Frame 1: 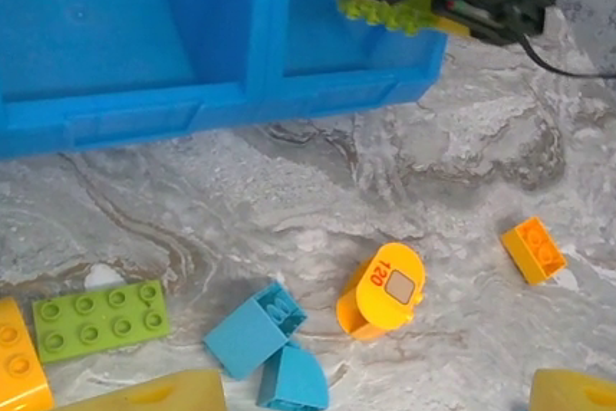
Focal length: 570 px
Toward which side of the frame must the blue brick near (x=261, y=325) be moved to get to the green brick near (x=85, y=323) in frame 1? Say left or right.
left

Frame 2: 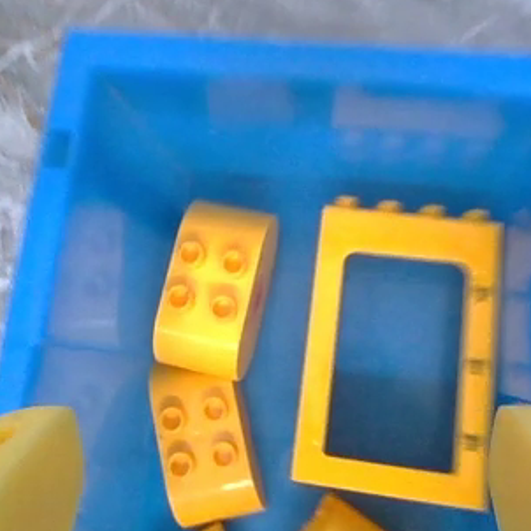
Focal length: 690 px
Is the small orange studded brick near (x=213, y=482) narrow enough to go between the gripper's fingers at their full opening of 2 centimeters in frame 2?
no

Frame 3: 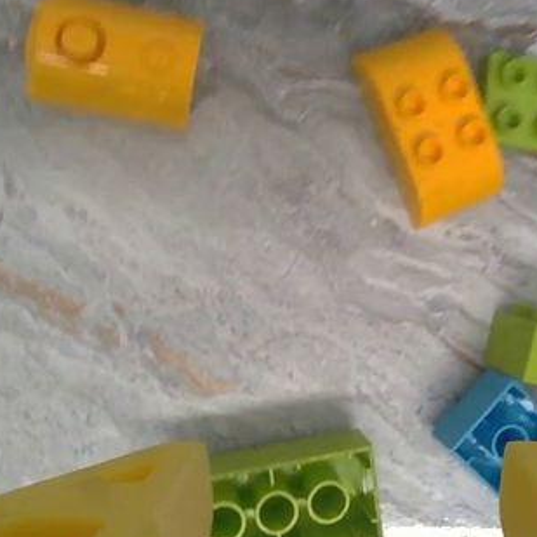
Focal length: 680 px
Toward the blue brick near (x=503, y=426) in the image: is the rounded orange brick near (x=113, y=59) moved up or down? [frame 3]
down

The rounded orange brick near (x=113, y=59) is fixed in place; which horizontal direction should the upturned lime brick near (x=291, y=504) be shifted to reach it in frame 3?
left

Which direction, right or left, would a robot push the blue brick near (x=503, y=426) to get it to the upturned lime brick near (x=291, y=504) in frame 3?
left

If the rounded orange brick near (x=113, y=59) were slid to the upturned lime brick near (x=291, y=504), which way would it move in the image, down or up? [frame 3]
down

